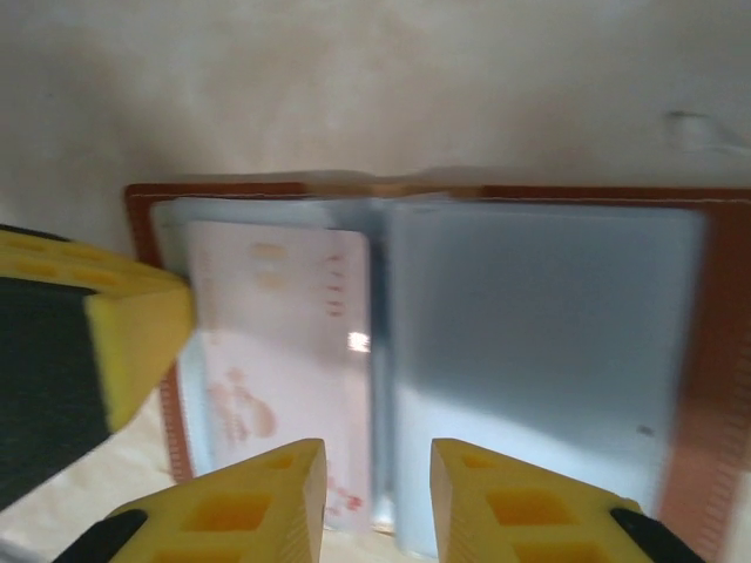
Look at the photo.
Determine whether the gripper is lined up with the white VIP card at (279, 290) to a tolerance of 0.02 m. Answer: No.
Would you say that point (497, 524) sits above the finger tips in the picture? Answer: No.
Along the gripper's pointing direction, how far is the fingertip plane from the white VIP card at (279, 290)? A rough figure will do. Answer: Roughly 0.04 m ahead of the tips.
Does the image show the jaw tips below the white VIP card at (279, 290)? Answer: Yes.
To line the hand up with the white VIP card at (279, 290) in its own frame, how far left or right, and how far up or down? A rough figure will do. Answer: You'd move 0.02 m left and 0.02 m up.
